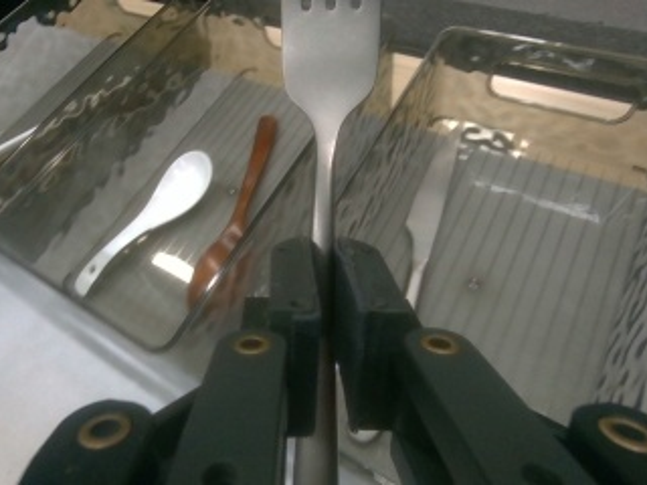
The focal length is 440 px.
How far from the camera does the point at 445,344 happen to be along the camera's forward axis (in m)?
0.070

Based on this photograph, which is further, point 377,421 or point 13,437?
point 13,437

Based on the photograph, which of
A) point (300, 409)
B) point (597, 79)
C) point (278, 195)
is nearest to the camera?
point (300, 409)

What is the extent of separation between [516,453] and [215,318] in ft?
0.638

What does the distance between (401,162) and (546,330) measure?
0.137 metres

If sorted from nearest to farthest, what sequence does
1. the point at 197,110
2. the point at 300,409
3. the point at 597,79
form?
the point at 300,409 < the point at 597,79 < the point at 197,110

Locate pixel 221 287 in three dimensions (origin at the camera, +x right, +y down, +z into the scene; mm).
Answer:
(-52, 23, 220)

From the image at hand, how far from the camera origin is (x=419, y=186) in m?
0.315

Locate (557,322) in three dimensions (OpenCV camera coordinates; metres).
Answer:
(0.133, 0.046, 0.264)

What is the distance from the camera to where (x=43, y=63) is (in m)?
0.415

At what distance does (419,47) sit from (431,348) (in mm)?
299

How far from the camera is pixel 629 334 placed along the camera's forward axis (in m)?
0.232

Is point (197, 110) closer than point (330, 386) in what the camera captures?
No

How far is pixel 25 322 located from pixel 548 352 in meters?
0.343

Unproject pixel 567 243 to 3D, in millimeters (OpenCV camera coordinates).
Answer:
(150, 1, 287)

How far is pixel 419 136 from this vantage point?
33.0 cm

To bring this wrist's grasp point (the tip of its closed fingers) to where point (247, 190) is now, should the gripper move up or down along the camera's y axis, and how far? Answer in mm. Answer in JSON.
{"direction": "up", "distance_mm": 44}

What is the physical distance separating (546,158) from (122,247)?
0.305m

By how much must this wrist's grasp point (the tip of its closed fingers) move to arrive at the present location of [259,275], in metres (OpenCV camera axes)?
(-0.036, 0.013, 0.143)

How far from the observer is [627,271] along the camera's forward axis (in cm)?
27.5

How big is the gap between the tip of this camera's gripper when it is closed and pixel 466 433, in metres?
0.066

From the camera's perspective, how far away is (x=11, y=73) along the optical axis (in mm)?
391

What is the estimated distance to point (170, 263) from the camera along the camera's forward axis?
1.007 ft

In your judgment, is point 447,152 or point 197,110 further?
point 197,110

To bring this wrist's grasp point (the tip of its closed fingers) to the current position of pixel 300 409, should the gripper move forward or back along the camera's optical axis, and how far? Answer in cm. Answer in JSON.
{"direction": "back", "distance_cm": 4.1}

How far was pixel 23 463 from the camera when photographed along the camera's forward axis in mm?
249

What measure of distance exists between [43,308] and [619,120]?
1.332 ft
